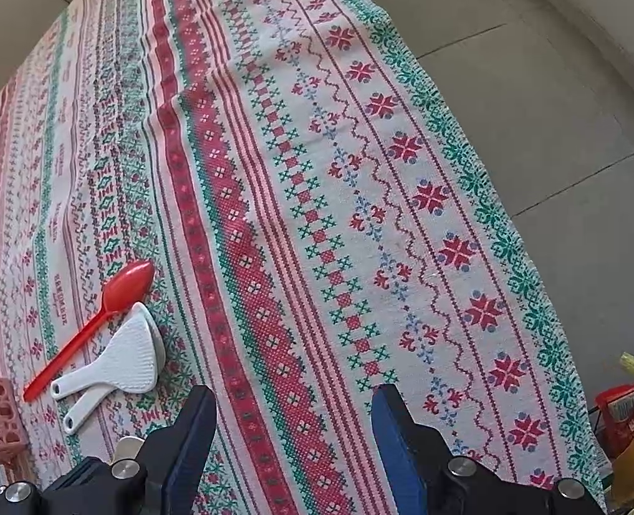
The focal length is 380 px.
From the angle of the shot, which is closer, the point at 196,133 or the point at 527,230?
the point at 196,133

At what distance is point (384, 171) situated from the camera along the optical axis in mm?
183

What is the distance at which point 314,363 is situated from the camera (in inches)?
6.95

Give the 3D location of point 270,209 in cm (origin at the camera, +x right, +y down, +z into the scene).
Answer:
(-2.4, -2.5, 19.8)

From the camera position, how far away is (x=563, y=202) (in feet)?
1.432

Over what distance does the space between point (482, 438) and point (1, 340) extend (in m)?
0.404

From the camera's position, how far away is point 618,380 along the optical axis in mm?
368

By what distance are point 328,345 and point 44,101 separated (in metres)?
0.434

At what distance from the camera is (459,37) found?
1.753 feet

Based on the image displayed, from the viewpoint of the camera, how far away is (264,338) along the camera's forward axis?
18.7 centimetres

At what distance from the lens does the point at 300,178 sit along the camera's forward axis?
7.78 inches

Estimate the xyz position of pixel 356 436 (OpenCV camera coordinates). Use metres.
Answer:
(0.019, 0.082, 0.162)

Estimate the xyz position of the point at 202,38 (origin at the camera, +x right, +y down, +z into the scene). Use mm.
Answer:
(-88, -178, 261)

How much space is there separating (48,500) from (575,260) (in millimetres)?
542

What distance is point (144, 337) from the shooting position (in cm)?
19.5

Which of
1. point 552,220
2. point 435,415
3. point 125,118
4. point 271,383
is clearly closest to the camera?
point 435,415

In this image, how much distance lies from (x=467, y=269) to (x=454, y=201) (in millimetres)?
32

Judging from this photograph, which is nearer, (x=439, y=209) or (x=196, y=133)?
(x=439, y=209)

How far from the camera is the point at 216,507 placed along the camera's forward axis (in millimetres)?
176

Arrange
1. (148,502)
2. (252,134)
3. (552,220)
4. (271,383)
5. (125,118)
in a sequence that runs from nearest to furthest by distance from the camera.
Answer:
(148,502) → (271,383) → (252,134) → (125,118) → (552,220)

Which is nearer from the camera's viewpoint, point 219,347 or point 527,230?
point 219,347

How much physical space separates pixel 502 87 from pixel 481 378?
0.513 meters

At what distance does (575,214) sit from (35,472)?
0.678 metres
